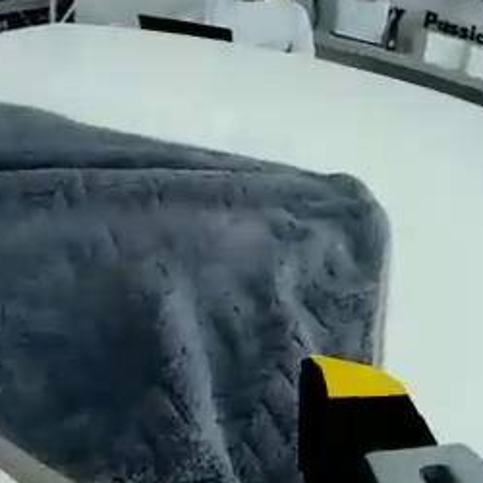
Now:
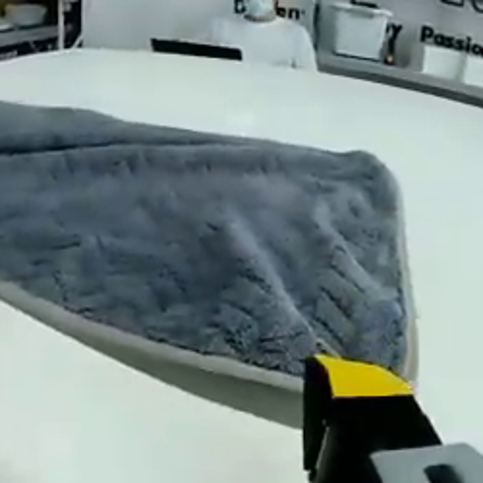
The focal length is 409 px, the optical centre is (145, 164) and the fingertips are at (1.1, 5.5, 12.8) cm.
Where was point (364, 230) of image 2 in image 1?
[336, 300]
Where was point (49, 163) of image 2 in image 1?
out of view
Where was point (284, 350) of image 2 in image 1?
out of view
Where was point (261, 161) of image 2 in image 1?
[225, 191]
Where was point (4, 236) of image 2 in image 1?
out of view
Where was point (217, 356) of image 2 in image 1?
out of view
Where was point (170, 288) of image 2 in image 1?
[74, 388]
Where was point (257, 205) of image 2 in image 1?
[211, 257]
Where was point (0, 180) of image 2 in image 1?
out of view
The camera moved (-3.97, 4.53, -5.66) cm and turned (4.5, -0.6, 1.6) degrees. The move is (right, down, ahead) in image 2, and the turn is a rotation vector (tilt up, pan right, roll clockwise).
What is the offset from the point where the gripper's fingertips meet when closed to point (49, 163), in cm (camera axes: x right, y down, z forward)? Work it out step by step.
In image 1: out of view, so can't triangulate
Depth: about 33.7 cm
Right of the camera: about -8.1 cm
Down from the camera: about -0.1 cm
Offset = (right, down, depth) - fingertips = (-8.1, -0.1, 33.7) - (1.1, 5.5, 12.8) = (-9.2, -5.6, 20.9) cm
Between the fingers? no
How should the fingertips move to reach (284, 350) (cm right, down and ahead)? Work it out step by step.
In image 1: out of view, so can't triangulate
Depth: about 15.2 cm
Right of the camera: about 5.9 cm
Down from the camera: about 7.8 cm
Offset = (right, down, depth) - fingertips = (5.9, 7.8, 15.2) - (1.1, 5.5, 12.8) = (4.8, 2.3, 2.4) cm
Between the fingers? no
